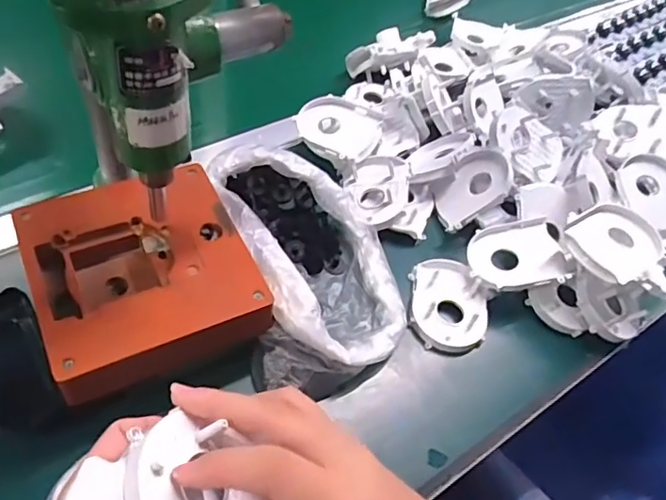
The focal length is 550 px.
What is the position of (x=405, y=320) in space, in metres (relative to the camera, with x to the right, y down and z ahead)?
(0.061, 0.060, 0.473)

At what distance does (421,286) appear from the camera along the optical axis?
0.499m

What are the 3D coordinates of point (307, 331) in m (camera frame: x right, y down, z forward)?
(-0.019, 0.060, 0.402)

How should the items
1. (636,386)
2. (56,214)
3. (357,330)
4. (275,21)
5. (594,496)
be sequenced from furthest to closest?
(594,496), (636,386), (357,330), (56,214), (275,21)

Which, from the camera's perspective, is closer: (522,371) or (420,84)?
(522,371)

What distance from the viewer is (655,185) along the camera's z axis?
58.0 centimetres

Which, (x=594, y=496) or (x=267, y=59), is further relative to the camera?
(x=267, y=59)

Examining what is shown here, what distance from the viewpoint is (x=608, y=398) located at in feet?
2.852

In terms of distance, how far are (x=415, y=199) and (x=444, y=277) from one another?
0.310ft

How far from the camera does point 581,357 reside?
48.3 cm

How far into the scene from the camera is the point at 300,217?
0.521 m

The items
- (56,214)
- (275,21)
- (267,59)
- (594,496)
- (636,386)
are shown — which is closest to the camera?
(275,21)

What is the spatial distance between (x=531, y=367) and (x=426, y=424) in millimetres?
108

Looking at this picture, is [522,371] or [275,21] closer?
[275,21]

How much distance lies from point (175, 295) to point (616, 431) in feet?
2.545

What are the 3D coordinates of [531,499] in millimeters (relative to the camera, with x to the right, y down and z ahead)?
(193, 244, 555)

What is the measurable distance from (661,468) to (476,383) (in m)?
0.569

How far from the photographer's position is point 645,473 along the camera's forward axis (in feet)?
2.835

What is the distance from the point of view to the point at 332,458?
23.0cm

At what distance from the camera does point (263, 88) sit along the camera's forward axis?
133.8 centimetres

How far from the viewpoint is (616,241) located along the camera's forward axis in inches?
19.36

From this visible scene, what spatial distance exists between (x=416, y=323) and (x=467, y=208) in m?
0.131

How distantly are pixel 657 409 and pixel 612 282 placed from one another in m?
0.473
